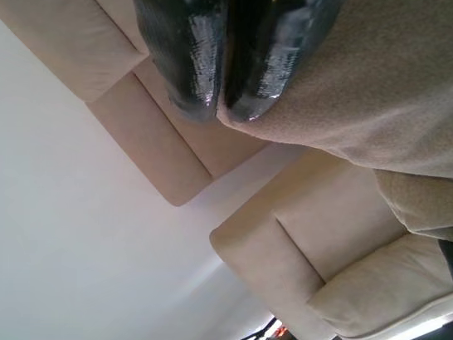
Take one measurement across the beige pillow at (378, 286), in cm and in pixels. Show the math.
True size ≈ 19.6 cm
Edges: (367, 257), (394, 326)
Size in pixels = √((394 − 367)² + (326 − 257)²) = 74 px
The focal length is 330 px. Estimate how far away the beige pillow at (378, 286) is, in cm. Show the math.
Depth = focal length × true size ÷ size in pixels = 330 × 19.6 ÷ 74 = 87.4 cm
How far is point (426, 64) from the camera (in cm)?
8.2
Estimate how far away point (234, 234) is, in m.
0.967
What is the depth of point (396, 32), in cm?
8.0
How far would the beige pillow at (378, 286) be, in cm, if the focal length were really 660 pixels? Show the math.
Depth = focal length × true size ÷ size in pixels = 660 × 19.6 ÷ 74 = 174.8 cm
